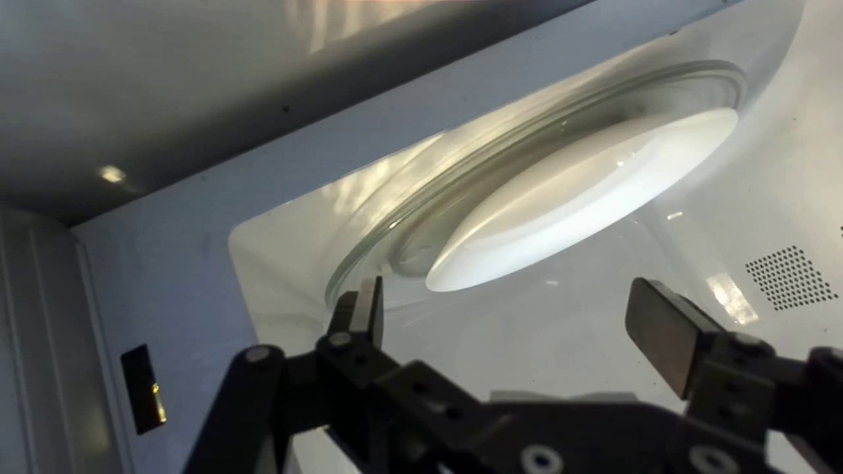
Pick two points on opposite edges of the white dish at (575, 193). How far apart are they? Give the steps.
Real size ≈ 16.6 cm
Opposite edges: (430, 270), (731, 108)
Apparent size = √((731 − 430)² + (270 − 108)²) = 342 px
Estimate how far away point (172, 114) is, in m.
0.164
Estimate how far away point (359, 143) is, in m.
0.174
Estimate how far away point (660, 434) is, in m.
0.080
